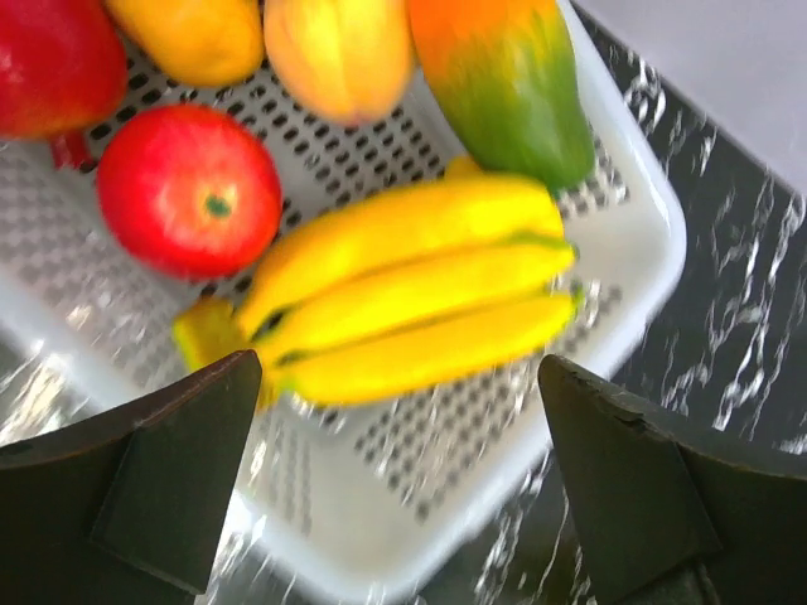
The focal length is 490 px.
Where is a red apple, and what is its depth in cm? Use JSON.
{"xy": [189, 189], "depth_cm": 20.3}
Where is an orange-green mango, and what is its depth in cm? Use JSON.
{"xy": [505, 76], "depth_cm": 20.4}
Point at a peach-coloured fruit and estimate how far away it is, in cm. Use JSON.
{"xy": [338, 51], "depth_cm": 22.8}
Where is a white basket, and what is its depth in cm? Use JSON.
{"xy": [631, 265], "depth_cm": 27.3}
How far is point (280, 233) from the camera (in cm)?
28.5
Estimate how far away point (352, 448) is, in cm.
28.9
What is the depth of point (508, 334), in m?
0.249
